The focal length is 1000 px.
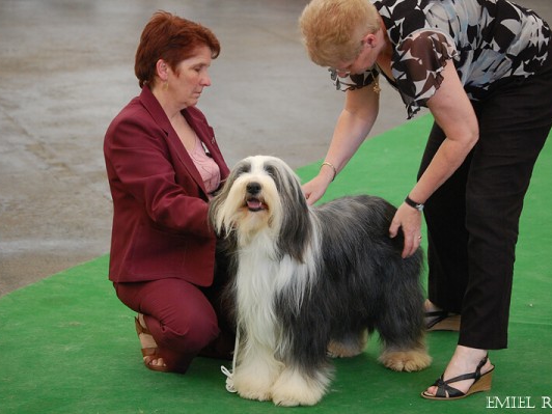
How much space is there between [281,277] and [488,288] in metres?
0.68

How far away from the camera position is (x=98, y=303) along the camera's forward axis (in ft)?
13.6

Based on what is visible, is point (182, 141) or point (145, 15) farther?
point (145, 15)

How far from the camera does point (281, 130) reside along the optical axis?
7367 mm

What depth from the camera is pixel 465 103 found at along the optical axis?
116 inches

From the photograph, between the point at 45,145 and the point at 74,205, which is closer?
the point at 74,205

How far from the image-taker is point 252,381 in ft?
10.5

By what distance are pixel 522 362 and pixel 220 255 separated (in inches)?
44.6

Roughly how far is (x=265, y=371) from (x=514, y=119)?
1.13m

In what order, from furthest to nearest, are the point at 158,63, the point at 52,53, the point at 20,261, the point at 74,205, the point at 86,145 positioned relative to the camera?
the point at 52,53 → the point at 86,145 → the point at 74,205 → the point at 20,261 → the point at 158,63

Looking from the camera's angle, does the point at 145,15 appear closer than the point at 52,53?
No

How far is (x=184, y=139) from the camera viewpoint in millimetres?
3574

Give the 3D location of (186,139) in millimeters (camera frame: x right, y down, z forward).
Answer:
(-322, -242, 3585)

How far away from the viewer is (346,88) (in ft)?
11.5

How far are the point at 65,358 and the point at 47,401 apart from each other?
378 mm

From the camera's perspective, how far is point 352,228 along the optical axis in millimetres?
3255

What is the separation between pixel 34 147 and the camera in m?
6.78

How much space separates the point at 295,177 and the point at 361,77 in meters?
0.61

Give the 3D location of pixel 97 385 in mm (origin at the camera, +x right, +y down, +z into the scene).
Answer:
(-599, 598, 3344)

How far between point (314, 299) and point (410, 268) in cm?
45

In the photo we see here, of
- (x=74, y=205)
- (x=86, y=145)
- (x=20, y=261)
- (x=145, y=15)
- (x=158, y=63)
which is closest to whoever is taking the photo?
(x=158, y=63)

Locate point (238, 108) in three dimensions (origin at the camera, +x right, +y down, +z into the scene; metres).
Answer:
(-0.31, -0.80, 8.06)

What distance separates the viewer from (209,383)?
3403mm
